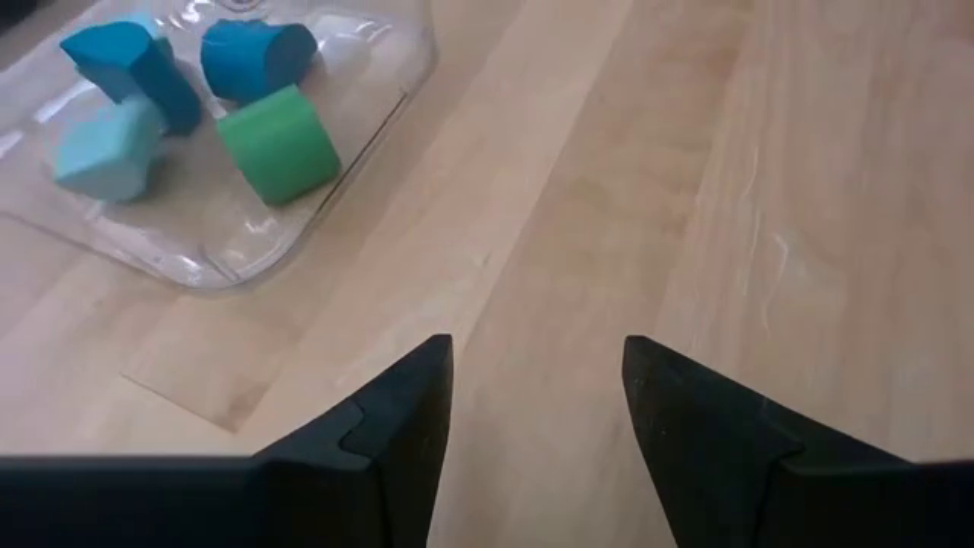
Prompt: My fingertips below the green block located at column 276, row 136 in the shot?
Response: yes

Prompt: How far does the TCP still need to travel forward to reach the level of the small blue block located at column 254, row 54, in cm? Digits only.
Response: 10.7

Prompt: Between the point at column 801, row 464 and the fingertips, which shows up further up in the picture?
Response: the fingertips

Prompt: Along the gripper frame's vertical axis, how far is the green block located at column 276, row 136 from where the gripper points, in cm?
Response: 4.5 up

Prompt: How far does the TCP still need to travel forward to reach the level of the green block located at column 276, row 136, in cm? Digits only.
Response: 7.0

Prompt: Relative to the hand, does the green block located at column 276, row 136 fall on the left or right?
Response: left

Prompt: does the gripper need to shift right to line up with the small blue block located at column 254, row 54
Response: no

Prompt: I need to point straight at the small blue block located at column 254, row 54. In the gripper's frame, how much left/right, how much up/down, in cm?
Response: 10.0 to the left; 7.2 up

